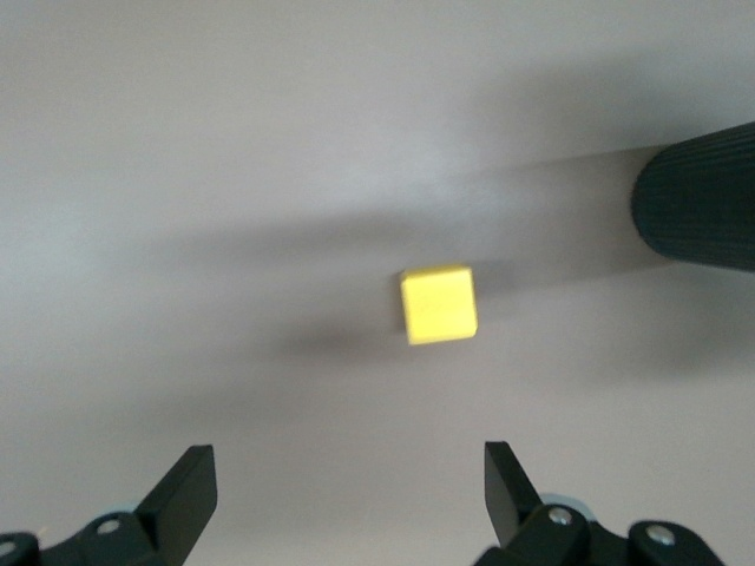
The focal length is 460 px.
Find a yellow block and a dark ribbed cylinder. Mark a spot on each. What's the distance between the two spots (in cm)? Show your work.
Yellow block: at (438, 304), depth ≈ 34.8 cm
Dark ribbed cylinder: at (696, 195), depth ≈ 29.3 cm
Offset in the image plane ≈ 17.7 cm
Depth offset = 34.8 - 29.3 = 5.5 cm
Straight-line distance = √(offset in the image plane² + depth offset²) = √(17.7² + 5.5²) = 18.5 cm
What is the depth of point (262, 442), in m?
0.41
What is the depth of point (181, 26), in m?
0.37
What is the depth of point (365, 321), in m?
0.40
